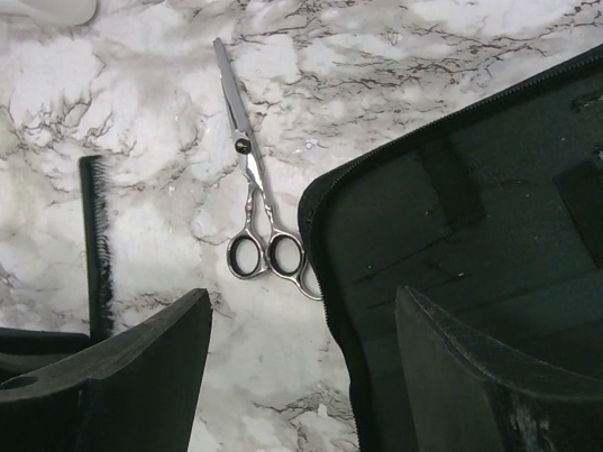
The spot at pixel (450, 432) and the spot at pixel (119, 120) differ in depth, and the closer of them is the spot at pixel (450, 432).
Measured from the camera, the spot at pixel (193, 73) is 0.283 m away.
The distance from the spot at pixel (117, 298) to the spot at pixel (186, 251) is 0.070 m.
